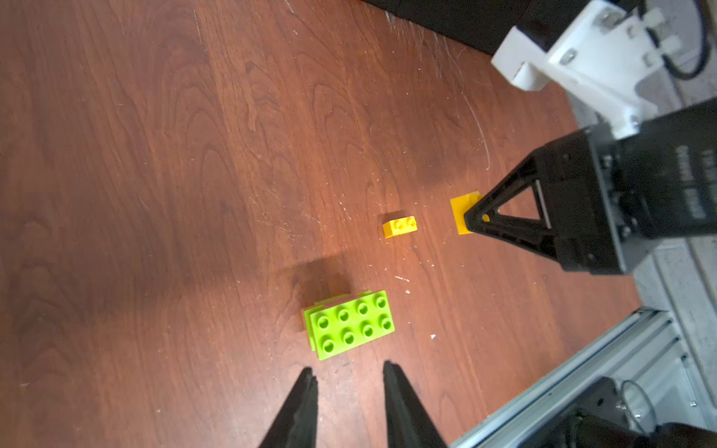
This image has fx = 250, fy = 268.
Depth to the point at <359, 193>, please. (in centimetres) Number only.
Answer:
28.9
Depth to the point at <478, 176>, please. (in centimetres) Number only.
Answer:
35.2
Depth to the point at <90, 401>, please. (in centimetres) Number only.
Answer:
19.0
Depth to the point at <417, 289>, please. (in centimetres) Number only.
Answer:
29.1
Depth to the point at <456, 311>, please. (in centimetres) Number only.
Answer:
30.3
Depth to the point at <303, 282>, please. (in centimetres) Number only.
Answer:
25.3
